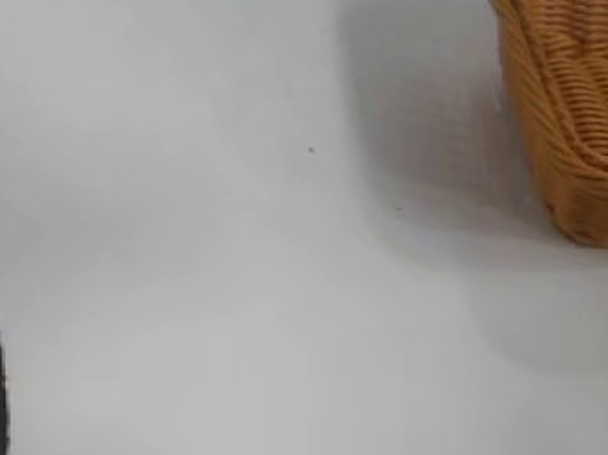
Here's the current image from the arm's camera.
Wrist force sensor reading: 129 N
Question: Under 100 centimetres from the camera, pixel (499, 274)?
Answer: Yes

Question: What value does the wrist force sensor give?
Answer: 129 N

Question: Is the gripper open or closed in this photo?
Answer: It can't be told from this view

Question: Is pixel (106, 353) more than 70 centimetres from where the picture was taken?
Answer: No

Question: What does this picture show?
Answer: A plain, pale grey-white surface with part of a brown woven basket at the upper right, casting a soft shadow, and a sliver of something dark at the lower left edge.

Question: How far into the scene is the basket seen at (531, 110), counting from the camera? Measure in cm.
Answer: The distance between the lens and the basket seen at (531, 110) is 41.9 centimetres.

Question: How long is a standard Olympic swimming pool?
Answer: 50 metres

